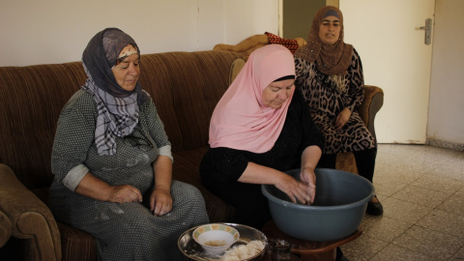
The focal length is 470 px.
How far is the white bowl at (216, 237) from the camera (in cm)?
152.9
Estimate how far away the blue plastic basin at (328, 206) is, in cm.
157.3
